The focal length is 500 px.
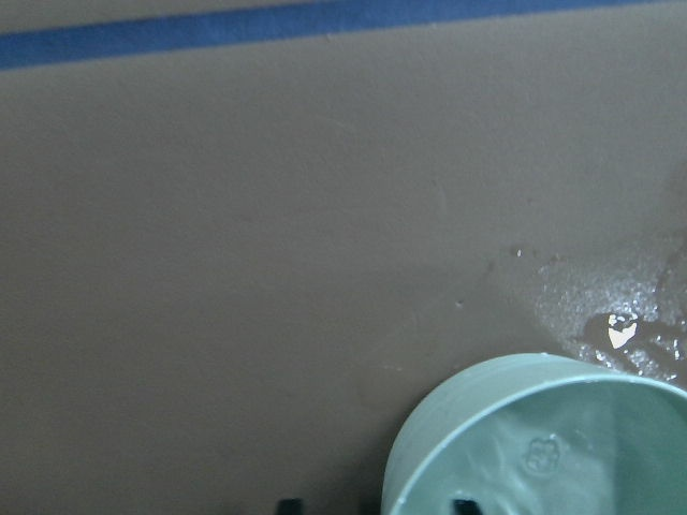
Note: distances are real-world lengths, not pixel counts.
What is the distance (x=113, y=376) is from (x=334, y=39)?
0.420 feet

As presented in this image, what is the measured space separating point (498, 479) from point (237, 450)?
0.09 meters

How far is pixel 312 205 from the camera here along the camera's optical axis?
160 millimetres

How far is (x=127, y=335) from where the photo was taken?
16.1cm

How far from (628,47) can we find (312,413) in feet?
0.53

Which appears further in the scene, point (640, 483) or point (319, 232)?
point (640, 483)

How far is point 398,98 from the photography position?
156 millimetres

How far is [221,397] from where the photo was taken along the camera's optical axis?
168 mm

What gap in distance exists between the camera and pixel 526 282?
6.81 inches

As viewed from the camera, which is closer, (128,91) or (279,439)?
(128,91)

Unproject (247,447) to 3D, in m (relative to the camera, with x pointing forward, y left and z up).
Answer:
(0.173, 0.033, -0.065)

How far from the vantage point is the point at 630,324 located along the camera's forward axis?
0.593 ft

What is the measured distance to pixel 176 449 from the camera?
17.0 cm

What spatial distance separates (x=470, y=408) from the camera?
0.16 m

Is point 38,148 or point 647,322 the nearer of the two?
point 38,148

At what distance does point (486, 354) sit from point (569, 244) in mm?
48

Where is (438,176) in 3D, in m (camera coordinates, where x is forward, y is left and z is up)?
(0.163, -0.031, 0.027)

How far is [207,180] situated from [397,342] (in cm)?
8.2

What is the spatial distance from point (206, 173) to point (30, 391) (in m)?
0.09

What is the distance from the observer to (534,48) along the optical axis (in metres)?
0.16

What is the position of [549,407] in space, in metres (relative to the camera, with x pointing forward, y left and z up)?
(0.177, -0.073, -0.052)
